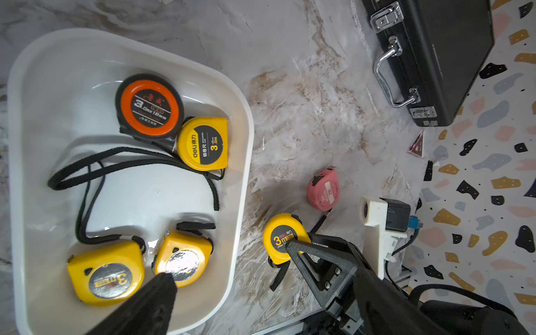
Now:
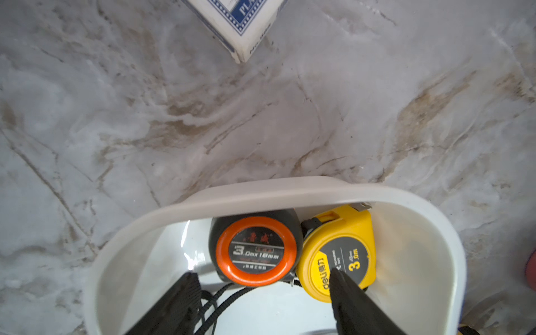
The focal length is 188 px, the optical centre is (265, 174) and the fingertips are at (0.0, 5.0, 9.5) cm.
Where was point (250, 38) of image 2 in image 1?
out of view
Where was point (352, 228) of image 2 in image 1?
[215, 123]
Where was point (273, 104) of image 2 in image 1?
[180, 39]
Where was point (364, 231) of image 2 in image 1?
[222, 128]
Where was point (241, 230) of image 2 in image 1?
[144, 89]
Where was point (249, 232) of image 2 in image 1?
[148, 92]
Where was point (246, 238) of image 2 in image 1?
[146, 96]
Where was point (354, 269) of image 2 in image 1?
[214, 150]
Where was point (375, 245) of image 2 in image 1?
[228, 140]
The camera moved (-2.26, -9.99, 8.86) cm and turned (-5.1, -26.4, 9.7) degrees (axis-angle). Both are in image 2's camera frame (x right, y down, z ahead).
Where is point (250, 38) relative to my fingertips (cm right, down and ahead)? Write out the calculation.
Same point in image 1: out of view, so can't triangulate
Estimated depth ≈ 9.7 cm
Right of the camera ≈ -0.8 cm
Down from the camera ≈ -6.5 cm
From the fingertips = (right, down, depth) - fingertips = (-0.8, -6.5, 9.7) - (0.0, 5.0, 9.5) = (-0.8, -11.5, 0.2) cm
Is that point where the fingertips would close? no
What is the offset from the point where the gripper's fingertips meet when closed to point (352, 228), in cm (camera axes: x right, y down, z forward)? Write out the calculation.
Same point in image 1: (215, 123)
Lens distortion: small
Corrected for the turn = (215, 123) rotated by (5.1, 26.4, -9.7) degrees = (293, 108)
Shift in y = 108 - 228 = -120 px
Pixels from centre = 108 - 174 = -66 px
Depth = (focal length * move down - pixels from centre * move ahead) / shift = (188 * (-9.99) - (-66) * 8.86) / (-120) = (-1878.12 - (-584.76)) / (-120) = -1293.36 / (-120) = 10.8 cm
Right of the camera ≈ 5.0 cm
Down from the camera ≈ 2.9 cm
From the fingertips = (right, down, depth) - fingertips = (5.0, 2.9, 10.8) - (0.0, 5.0, 9.5) = (5.0, -2.1, 1.3) cm
Is that point where the fingertips would close? no
